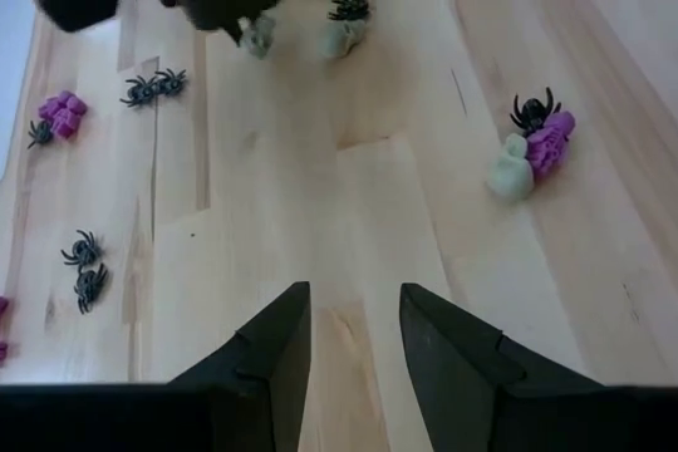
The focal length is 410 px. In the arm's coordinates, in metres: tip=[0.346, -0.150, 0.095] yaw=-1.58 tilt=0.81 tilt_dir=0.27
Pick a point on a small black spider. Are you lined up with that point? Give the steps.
Small black spider: at (86, 251)
Where the gripper would land, going straight down: (399, 349)
Gap right in the picture: about -0.208 m
Gap up in the picture: about 0.074 m
Picture right, in the arm's axes = (cos(yaw), sin(yaw)) = (cos(-1.58), sin(-1.58)) = (-0.009, -1.000)
Picture up, in the arm's axes = (-sin(yaw), cos(yaw)) = (1.000, -0.009)
Move = gap right * picture right + gap up * picture up = -0.208 * (-0.009, -1.000) + 0.074 * (1.000, -0.009) = (0.076, 0.207) m
Target = tip + move = (0.346, -0.150) + (0.076, 0.207) = (0.422, 0.057) m
Distance to move = sqrt(0.076^2 + 0.207^2) = 0.221 m
Lined up (within 0.02 m)? 0.221 >= 0.02, so no
